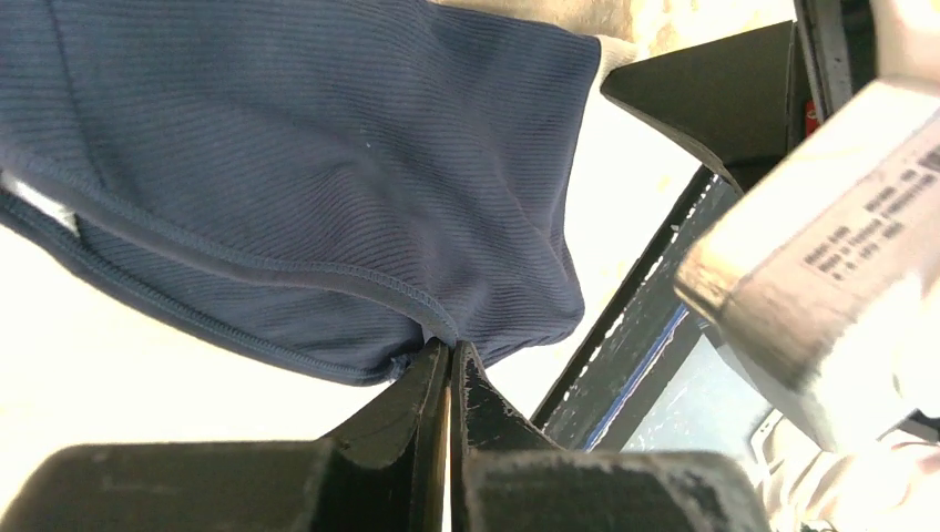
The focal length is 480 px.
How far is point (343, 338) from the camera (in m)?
0.202
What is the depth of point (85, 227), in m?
0.139
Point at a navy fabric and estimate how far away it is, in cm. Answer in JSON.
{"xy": [302, 154], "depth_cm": 15.4}
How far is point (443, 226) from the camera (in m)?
0.179
